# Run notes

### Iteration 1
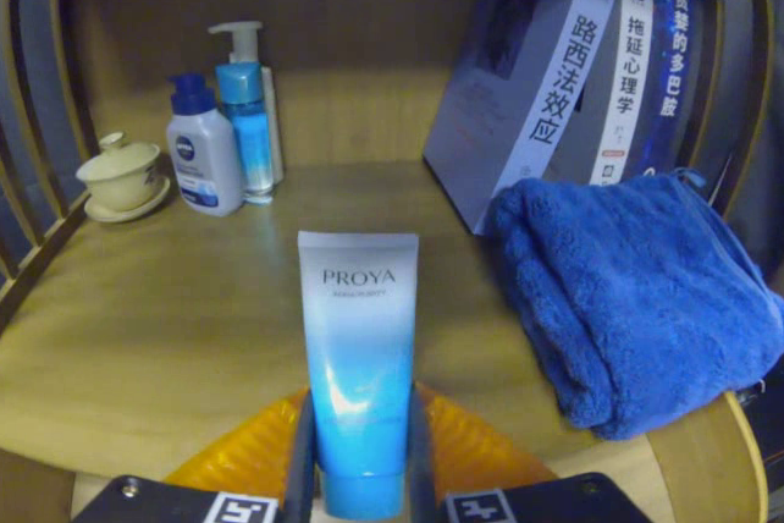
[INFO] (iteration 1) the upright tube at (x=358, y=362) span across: 3.4 centimetres

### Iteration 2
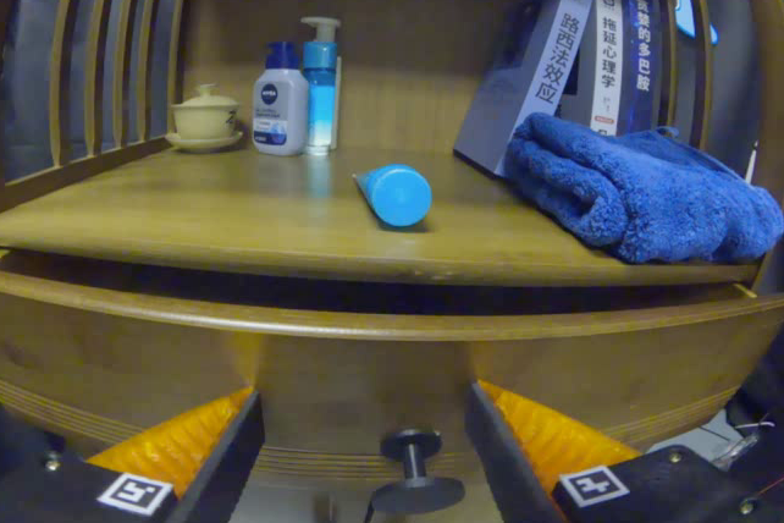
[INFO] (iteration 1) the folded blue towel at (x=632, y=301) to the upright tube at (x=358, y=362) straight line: 13.2 centimetres
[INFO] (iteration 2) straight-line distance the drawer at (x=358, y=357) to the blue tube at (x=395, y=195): 10.3 centimetres
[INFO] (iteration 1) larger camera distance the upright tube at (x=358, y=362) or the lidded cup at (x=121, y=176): The lidded cup
